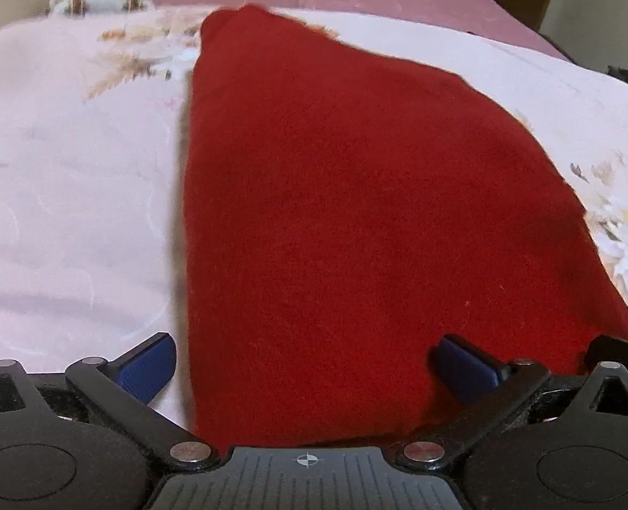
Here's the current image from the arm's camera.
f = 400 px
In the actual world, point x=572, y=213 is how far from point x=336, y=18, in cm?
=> Roughly 34.8 centimetres.
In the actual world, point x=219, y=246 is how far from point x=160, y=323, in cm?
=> Roughly 5.0 centimetres.
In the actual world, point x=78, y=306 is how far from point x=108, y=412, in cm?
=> Roughly 11.5 centimetres.
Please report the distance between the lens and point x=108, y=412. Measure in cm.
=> Roughly 7.1 centimetres.
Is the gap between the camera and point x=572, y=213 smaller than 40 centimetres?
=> Yes
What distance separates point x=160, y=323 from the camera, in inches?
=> It's about 6.5 inches away.
